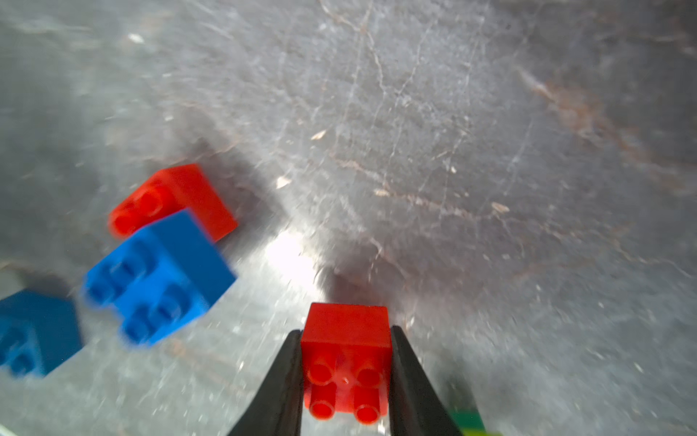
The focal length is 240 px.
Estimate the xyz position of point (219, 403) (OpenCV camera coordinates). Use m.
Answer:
(-0.073, 0.105, 0.144)

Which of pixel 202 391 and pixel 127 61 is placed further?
pixel 202 391

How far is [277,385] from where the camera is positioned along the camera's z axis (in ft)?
0.205

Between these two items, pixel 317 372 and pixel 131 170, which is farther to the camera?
pixel 131 170

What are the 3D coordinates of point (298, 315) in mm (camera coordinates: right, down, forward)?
(-22, 48, 121)

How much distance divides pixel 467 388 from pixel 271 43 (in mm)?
169

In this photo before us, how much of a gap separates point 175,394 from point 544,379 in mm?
200

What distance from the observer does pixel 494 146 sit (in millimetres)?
92

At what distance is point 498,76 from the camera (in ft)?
0.283

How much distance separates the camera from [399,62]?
0.088m

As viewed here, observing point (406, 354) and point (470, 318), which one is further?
point (470, 318)

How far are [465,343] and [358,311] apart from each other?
62 mm

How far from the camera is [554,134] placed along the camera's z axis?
89 millimetres

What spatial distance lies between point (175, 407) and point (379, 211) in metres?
0.168

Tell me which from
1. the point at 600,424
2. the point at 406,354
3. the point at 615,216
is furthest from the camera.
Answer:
the point at 600,424

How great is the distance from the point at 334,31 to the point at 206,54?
51mm

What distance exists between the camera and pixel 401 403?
6.6cm

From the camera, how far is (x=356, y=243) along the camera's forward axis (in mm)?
108

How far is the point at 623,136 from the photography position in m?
0.087

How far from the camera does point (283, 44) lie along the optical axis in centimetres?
9.1

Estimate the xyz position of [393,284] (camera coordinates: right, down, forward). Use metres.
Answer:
(0.023, 0.031, 0.111)

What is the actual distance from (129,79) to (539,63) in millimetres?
157

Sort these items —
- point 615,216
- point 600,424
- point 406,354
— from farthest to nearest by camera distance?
point 600,424, point 615,216, point 406,354
